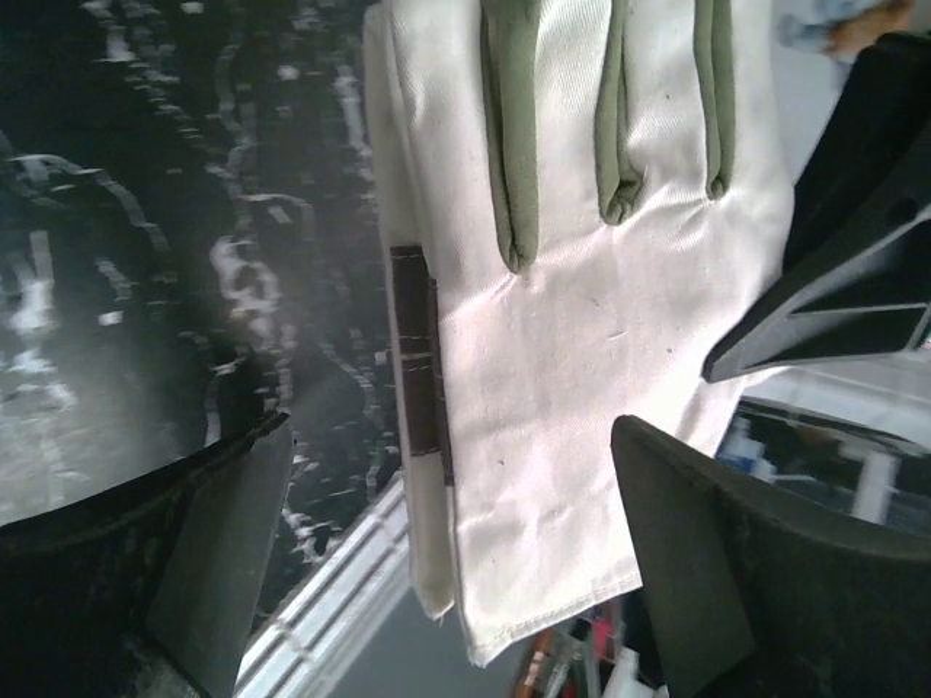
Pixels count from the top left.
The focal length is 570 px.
Which way should I jog the tool to line it up with the white fabric @ (584, 341), left or right? right
In the direction the gripper is pointing, how far off is the white fabric @ (584, 341)? Round it. about 4 cm
